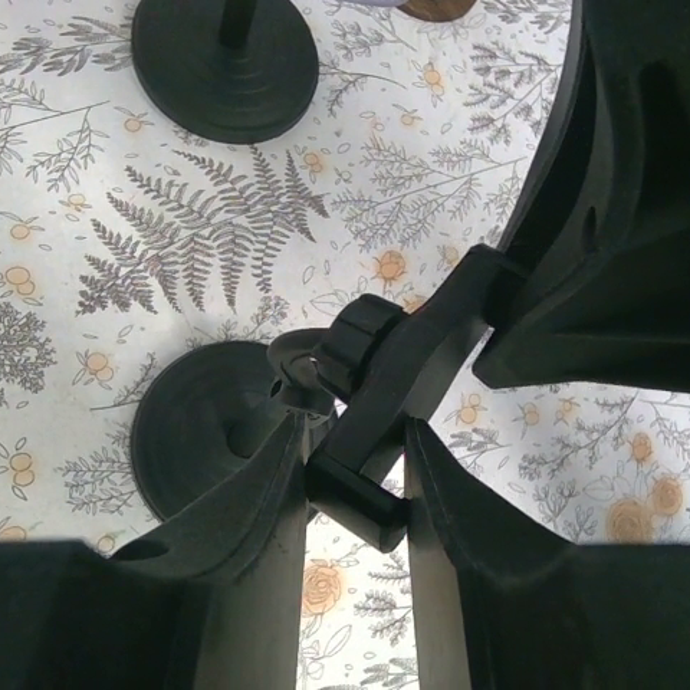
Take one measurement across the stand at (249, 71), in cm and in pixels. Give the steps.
Real size ≈ 10.8 cm
Endpoints: (137, 71), (318, 71)
Size in the image = 318 − 137 = 181 px
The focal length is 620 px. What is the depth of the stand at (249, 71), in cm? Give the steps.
Distance from the camera = focal length × real size ÷ size in the image = 620 × 10.8 ÷ 181 = 37.0 cm
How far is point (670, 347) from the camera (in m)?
0.146
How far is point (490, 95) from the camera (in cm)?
44.8
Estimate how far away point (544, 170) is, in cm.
14.5
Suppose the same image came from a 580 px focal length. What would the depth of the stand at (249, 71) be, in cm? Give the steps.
Distance from the camera = focal length × real size ÷ size in the image = 580 × 10.8 ÷ 181 = 34.6 cm
